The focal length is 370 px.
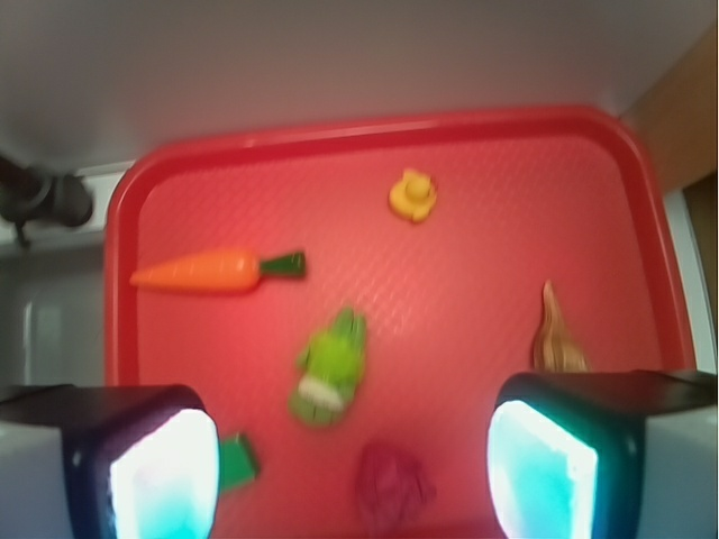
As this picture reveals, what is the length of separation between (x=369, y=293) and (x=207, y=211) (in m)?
0.14

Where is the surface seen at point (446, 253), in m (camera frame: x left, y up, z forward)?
(-0.076, 0.016, 0.268)

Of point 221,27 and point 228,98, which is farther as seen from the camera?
point 228,98

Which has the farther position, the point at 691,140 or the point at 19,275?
the point at 19,275

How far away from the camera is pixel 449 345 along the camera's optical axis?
0.839 feet

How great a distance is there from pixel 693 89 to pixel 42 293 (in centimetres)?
49.9

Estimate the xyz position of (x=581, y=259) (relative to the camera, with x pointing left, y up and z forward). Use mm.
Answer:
(-177, 11, 266)

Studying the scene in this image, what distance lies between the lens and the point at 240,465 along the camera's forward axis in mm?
234

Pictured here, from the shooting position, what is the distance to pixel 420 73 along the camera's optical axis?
0.783 ft

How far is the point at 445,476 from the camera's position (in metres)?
0.24

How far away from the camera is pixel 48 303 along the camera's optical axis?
0.28 meters

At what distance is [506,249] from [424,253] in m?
0.06

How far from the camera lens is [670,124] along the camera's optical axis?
0.24m

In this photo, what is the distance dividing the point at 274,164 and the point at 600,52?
0.770ft

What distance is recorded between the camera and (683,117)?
0.737 ft

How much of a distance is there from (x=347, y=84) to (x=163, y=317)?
206mm

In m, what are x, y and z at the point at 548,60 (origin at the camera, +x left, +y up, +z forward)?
(-0.135, 0.140, 0.228)

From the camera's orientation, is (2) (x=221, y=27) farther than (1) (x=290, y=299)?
No

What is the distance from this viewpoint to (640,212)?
0.870 ft

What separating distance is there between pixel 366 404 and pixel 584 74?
10.72 inches

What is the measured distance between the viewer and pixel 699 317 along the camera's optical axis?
264 millimetres
